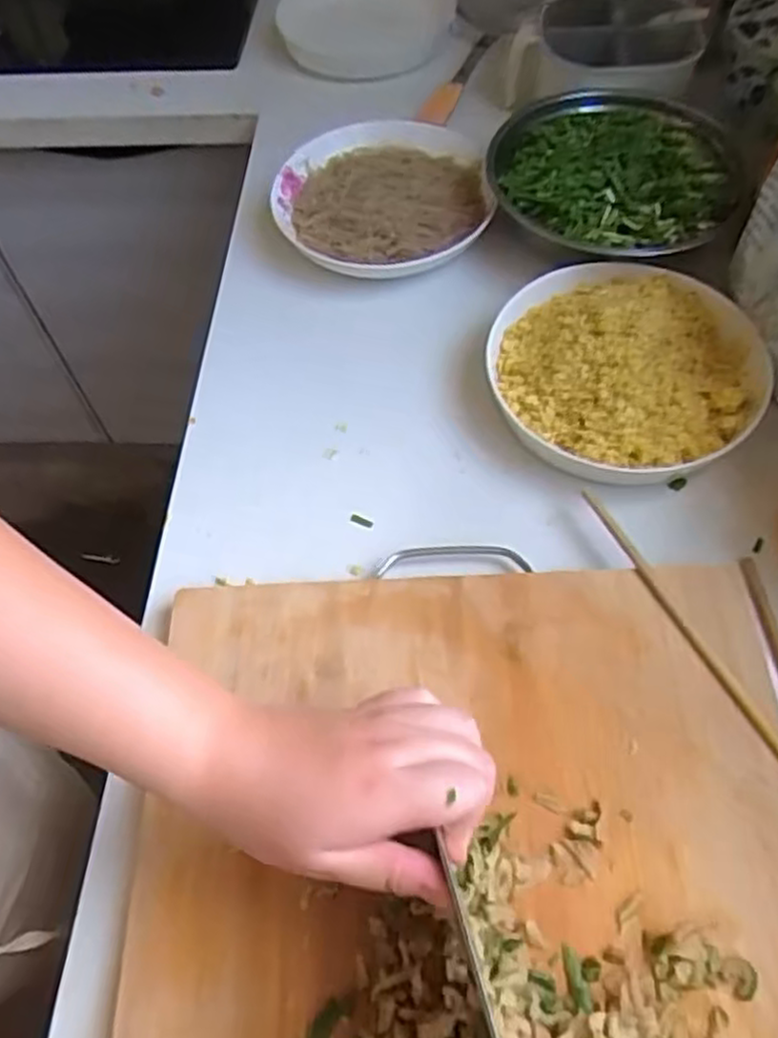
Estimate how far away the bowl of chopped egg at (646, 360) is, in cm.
55.8
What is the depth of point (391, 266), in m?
0.663
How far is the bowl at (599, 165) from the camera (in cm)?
63.7
